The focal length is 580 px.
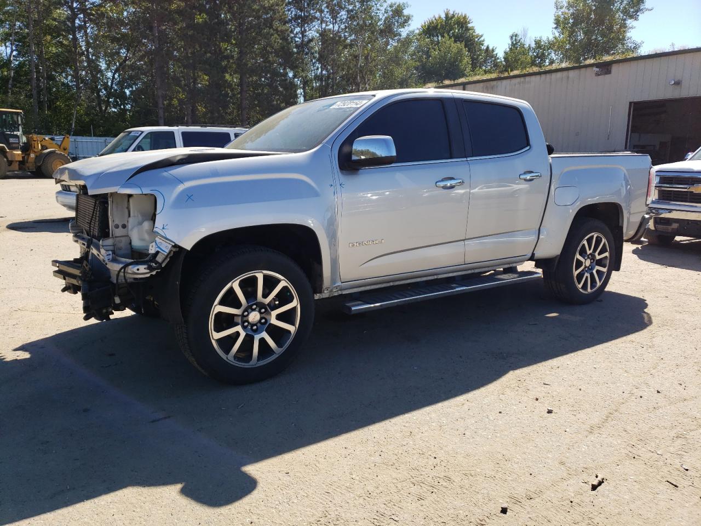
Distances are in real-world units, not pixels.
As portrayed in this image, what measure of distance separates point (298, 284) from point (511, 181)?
7.87 ft

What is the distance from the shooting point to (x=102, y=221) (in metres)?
4.14

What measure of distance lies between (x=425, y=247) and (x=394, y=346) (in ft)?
2.95

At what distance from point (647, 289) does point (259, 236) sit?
17.1 feet

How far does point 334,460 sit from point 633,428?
1.87 metres

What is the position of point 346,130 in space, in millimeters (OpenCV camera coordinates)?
(-28, -1041, 4551)

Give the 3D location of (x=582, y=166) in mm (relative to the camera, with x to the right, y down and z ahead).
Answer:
(2415, -998, 6008)

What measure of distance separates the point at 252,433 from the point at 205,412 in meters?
0.45

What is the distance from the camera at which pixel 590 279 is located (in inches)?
248

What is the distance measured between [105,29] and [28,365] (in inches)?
1879

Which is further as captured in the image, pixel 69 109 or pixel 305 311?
pixel 69 109

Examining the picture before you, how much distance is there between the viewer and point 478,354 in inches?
191

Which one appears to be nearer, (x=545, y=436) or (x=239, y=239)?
(x=545, y=436)

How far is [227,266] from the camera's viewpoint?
154 inches

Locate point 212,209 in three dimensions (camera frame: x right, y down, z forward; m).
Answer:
(-0.91, -0.36, 3.83)

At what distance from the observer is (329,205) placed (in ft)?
14.2

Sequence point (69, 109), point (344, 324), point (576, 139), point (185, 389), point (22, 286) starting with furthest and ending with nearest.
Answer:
point (69, 109) > point (576, 139) > point (22, 286) > point (344, 324) > point (185, 389)

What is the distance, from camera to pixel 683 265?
8.70 meters

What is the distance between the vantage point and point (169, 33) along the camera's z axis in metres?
40.1

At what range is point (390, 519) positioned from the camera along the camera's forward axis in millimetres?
2684

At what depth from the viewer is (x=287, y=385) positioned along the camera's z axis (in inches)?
165

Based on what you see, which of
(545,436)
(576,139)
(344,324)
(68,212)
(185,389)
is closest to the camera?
(545,436)
